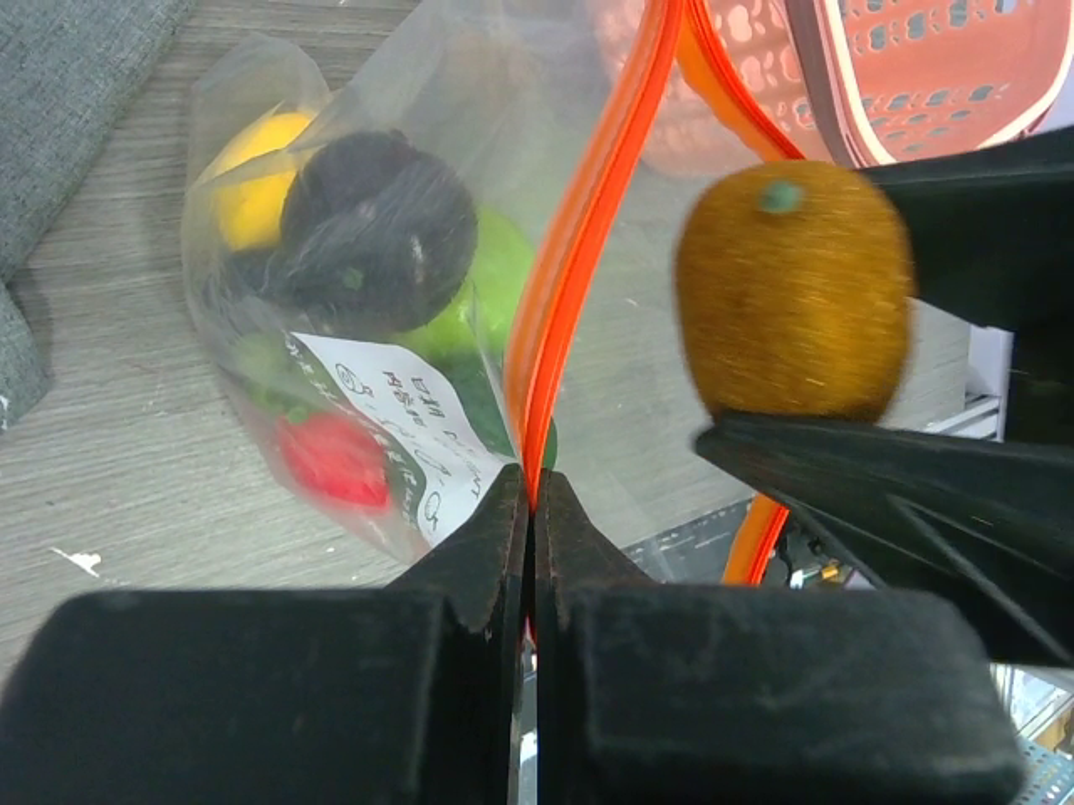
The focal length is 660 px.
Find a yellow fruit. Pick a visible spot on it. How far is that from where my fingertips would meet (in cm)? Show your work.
Where the fingertips would meet: at (528, 480), depth: about 14.9 cm
Yellow fruit: at (796, 269), depth: about 11.6 cm
Ahead = object depth - fingertip depth = 11.6 - 14.9 = -3.3 cm
Right of the fingertips: about 4.8 cm
Down from the fingertips: about -4.1 cm
Total distance = sqrt(ahead^2 + right^2 + down^2) = sqrt((-3.3)^2 + 4.8^2 + (-4.1)^2) = 7.1 cm
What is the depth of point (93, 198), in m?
0.277
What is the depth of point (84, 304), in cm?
28.3
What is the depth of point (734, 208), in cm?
12.3
